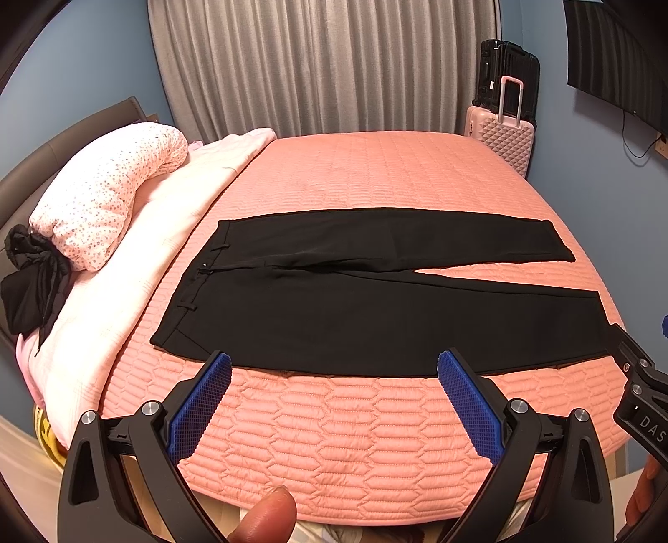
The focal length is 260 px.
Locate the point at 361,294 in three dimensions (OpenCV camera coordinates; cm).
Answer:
(4.9, 2.9, 43.1)

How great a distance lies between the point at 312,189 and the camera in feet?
2.36

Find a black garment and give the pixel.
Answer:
(29,284)

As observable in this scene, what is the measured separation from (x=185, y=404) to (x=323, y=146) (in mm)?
1122

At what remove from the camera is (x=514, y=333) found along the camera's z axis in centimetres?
33.5

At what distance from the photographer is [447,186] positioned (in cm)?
64.7

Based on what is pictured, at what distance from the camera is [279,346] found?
37.4cm

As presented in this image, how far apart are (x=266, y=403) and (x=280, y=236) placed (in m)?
0.37

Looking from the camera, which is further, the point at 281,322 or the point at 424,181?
the point at 424,181

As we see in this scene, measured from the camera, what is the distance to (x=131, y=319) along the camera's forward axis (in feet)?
1.37

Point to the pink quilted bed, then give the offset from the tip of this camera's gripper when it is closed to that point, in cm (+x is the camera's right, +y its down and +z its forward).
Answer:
(376, 176), offset (13.5, -34.8, 60.3)

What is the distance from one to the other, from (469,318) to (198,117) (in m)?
2.19

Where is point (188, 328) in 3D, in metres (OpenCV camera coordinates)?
(-0.264, 0.094, 0.405)

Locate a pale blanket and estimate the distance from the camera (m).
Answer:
[167,217], 0.653 m

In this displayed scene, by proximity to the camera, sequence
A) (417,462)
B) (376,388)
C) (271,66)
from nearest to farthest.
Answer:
1. (417,462)
2. (376,388)
3. (271,66)

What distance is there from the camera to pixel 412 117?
145.6 cm

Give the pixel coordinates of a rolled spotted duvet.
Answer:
(105,192)

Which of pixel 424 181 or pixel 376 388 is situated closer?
pixel 376 388

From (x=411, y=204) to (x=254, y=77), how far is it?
1659mm

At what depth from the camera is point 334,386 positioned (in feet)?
1.07

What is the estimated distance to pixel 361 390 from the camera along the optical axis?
12.53 inches
